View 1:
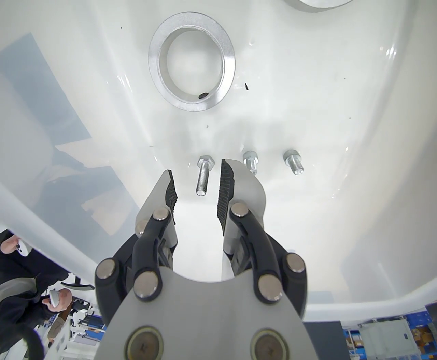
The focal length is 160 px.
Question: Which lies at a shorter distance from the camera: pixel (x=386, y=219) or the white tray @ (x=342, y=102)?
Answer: The white tray @ (x=342, y=102)

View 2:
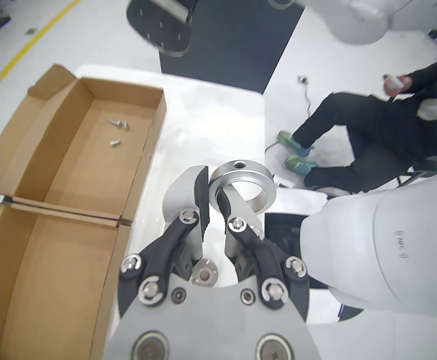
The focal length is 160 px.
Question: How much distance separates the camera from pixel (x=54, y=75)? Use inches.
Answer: 14.9 inches

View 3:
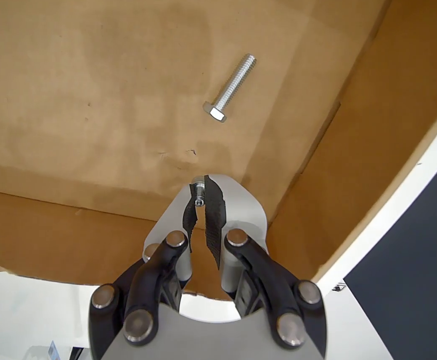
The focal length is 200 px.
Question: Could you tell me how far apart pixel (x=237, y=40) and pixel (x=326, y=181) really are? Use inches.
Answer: 4.0 inches

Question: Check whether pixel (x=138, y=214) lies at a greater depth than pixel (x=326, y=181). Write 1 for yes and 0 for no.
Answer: 1

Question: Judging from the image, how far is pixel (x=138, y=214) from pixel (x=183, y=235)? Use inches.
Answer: 3.6 inches

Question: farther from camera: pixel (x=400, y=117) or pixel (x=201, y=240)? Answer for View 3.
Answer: Pixel (x=201, y=240)

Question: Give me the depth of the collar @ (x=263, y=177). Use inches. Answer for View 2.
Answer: 4.5 inches

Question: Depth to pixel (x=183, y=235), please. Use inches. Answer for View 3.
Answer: 3.5 inches

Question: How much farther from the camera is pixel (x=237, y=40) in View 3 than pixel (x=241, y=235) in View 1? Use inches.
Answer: 1.4 inches

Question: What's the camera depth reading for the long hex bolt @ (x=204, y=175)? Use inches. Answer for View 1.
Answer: 5.5 inches

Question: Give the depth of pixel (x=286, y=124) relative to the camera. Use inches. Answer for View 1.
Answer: 4.7 inches

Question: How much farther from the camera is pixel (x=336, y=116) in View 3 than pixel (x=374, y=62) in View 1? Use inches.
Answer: 1.8 inches

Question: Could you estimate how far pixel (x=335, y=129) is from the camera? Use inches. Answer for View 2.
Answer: 58.1 inches

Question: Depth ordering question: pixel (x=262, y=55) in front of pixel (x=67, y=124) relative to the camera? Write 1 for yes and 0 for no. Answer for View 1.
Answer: 1

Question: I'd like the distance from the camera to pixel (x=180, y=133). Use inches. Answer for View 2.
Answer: 17.1 inches

